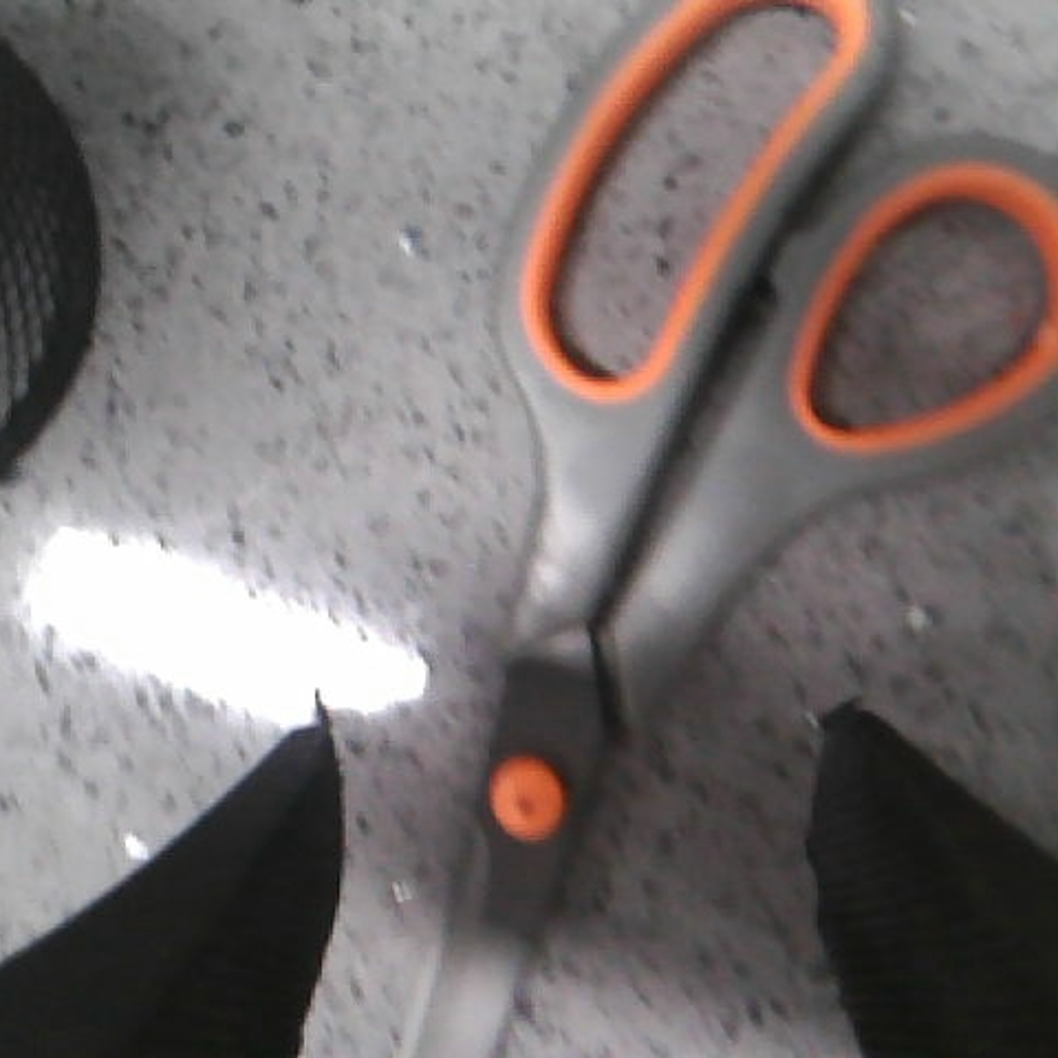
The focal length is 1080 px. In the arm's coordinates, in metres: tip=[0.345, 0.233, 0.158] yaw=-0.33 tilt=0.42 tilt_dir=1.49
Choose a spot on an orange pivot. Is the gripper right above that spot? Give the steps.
Orange pivot: pixel (527, 794)
Where the gripper would land: (617, 746)
Gap right in the picture ≈ -0.012 m
Gap up in the picture ≈ -0.005 m
Picture right, in the arm's axes = (cos(yaw), sin(yaw)) = (cos(-0.33), sin(-0.33)) = (0.946, -0.324)
Picture up, in the arm's axes = (-sin(yaw), cos(yaw)) = (0.324, 0.946)
Move = gap right × picture right + gap up × picture up = -0.012 × (0.946, -0.324) + (-0.005) × (0.324, 0.946) = (-0.013, -0.001) m
New position = tip + move = (0.345, 0.233) + (-0.013, -0.001) = (0.332, 0.232) m
Length of the move = √((-0.013)² + (-0.001)²) = 0.013 m
Lined up (within 0.02 m)? 0.013 < 0.02, so yes
